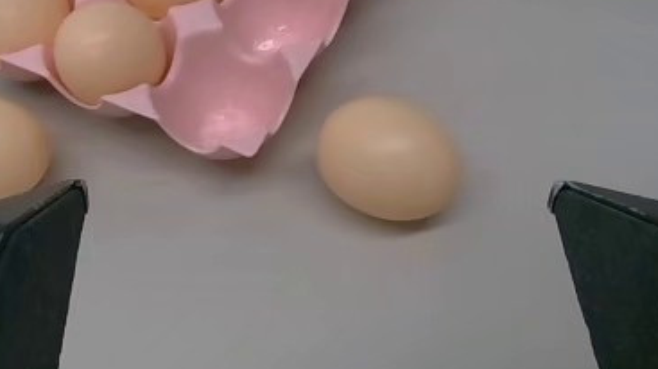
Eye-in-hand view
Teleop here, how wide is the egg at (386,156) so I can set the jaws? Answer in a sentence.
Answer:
It measures about 1.7 in.
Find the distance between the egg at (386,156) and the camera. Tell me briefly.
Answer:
Close to 8.2 in.
